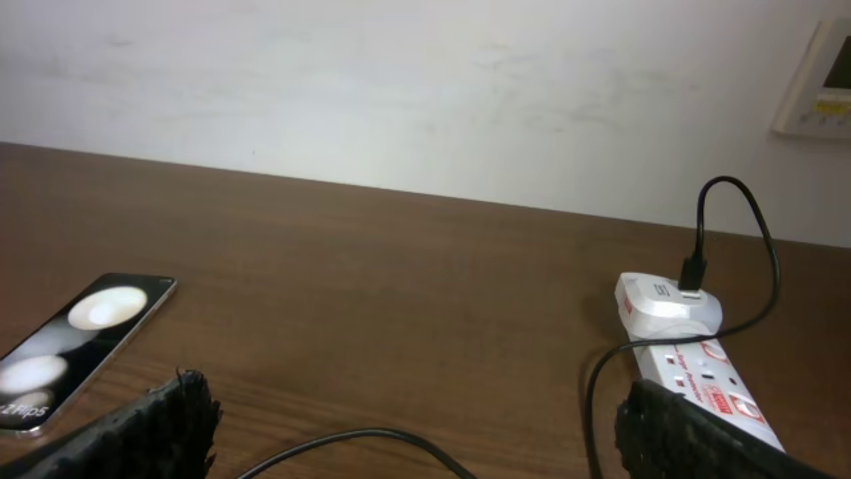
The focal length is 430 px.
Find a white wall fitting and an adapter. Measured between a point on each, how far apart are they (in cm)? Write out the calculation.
White wall fitting: at (817, 80), depth ≈ 47.6 cm
Adapter: at (665, 305), depth ≈ 33.3 cm
Offset across the image ≈ 33.8 cm
Depth offset = 47.6 - 33.3 = 14.3 cm
Total distance = √(offset across the image² + depth offset²) = √(33.8² + 14.3²) = 36.7 cm
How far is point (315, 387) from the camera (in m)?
0.314
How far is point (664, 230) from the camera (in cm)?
58.7
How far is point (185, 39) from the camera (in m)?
0.592
